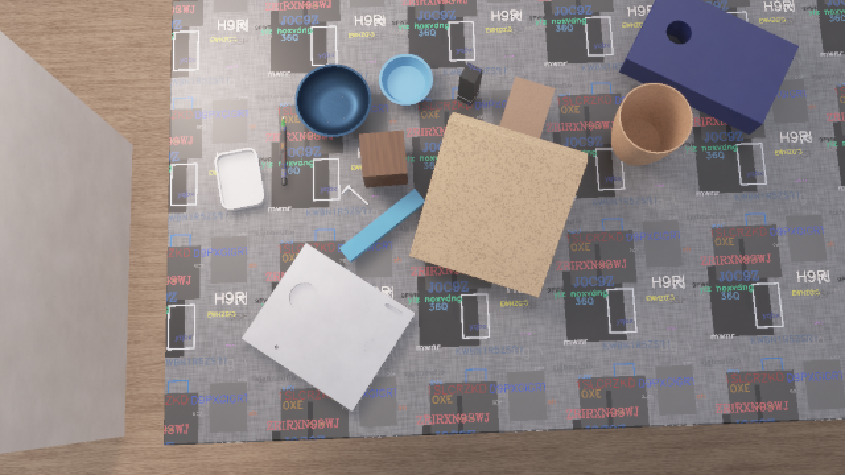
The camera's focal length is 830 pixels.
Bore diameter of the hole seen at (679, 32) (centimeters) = 3
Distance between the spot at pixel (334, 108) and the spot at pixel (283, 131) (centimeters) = 7
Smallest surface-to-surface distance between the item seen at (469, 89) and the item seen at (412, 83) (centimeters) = 3
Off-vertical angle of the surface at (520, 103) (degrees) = 90
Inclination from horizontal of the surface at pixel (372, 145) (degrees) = 0
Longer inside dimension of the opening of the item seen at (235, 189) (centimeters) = 7
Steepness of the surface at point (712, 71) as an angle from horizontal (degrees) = 0
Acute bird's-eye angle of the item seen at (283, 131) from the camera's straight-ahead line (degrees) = 2
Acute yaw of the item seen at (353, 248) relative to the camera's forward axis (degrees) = 51
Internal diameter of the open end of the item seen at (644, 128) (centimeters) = 8
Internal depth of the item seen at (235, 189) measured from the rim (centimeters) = 1
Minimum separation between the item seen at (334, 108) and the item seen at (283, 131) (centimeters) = 3
